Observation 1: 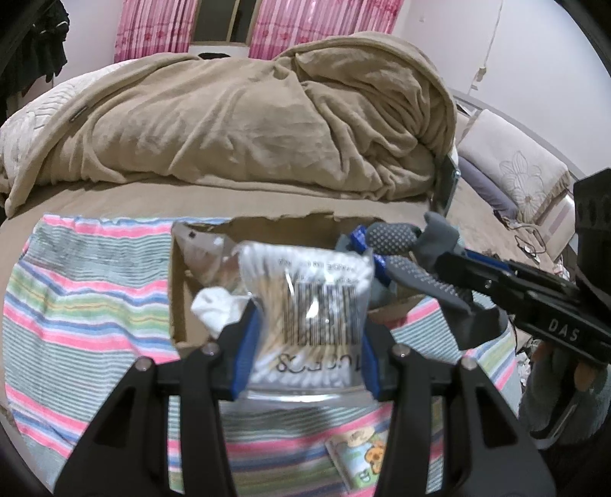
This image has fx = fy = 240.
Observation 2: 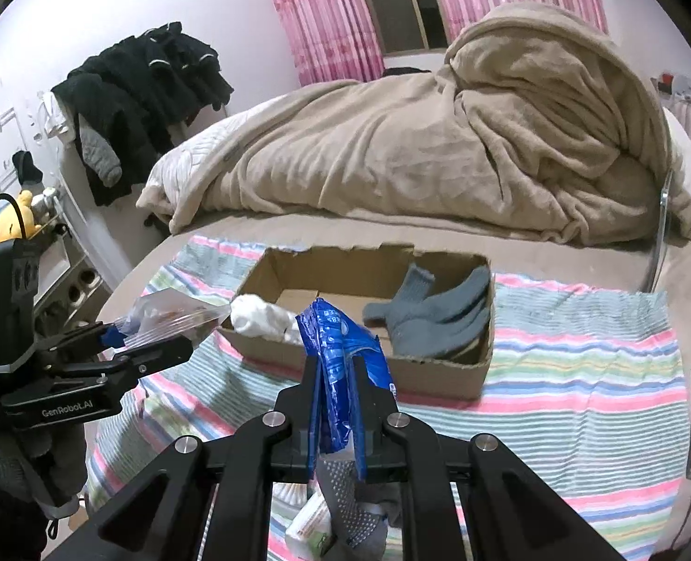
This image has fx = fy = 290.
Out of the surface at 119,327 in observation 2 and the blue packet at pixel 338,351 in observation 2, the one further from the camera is the surface at 119,327 in observation 2.
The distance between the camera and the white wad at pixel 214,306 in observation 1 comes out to 14.4 centimeters.
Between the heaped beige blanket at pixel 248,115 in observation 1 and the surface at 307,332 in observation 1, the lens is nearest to the surface at 307,332 in observation 1.
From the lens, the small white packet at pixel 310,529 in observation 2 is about 12.9 centimeters away.
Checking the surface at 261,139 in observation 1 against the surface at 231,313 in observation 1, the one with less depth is the surface at 231,313 in observation 1.
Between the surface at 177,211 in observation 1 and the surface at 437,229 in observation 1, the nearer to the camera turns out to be the surface at 437,229 in observation 1.
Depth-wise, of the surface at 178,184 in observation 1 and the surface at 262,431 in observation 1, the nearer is the surface at 262,431 in observation 1.
